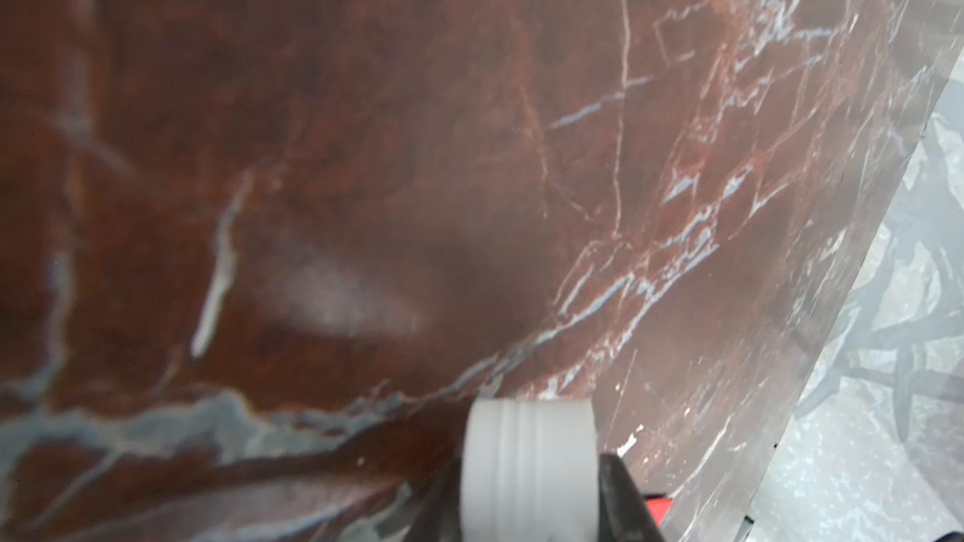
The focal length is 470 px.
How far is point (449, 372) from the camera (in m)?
0.084
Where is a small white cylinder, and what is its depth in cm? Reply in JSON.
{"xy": [529, 453], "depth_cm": 7.8}
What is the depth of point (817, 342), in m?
0.430
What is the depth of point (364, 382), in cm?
7.1
